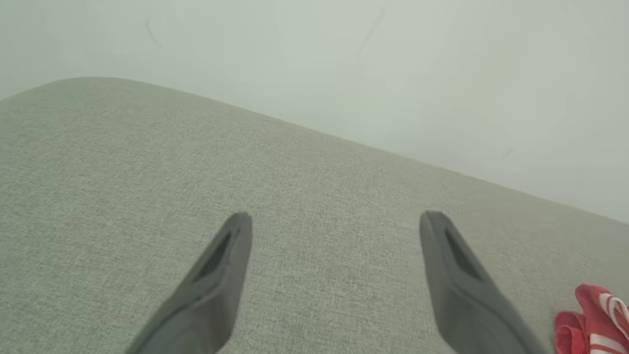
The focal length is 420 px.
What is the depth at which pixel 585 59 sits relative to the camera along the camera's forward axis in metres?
0.59

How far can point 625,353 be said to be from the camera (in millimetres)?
234

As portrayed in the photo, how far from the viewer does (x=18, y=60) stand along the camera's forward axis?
666 millimetres

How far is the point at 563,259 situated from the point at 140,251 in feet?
1.16

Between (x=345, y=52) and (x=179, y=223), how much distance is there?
421mm

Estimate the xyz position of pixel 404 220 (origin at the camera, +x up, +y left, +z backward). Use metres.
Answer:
(-0.037, -0.077, -0.349)

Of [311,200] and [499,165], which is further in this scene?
[499,165]

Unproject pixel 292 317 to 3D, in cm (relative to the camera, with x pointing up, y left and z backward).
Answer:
(-8.2, 1.3, -23.6)

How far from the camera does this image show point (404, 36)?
1.976ft

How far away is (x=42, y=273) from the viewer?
0.23m

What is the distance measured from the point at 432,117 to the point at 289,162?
33.6cm

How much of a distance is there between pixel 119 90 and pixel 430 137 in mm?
444

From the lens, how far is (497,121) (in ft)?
2.09

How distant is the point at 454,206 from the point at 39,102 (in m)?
0.42

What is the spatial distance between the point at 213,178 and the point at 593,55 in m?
0.57

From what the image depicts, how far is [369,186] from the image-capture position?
1.272ft

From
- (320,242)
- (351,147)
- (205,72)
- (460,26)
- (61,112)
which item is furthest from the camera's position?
(205,72)

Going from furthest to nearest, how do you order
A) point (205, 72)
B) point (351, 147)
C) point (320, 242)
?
point (205, 72)
point (351, 147)
point (320, 242)

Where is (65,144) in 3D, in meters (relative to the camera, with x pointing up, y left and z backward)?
(0.026, 0.201, -0.342)

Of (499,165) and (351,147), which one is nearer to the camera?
(351,147)

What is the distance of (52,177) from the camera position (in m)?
0.30

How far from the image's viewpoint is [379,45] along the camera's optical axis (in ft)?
2.00
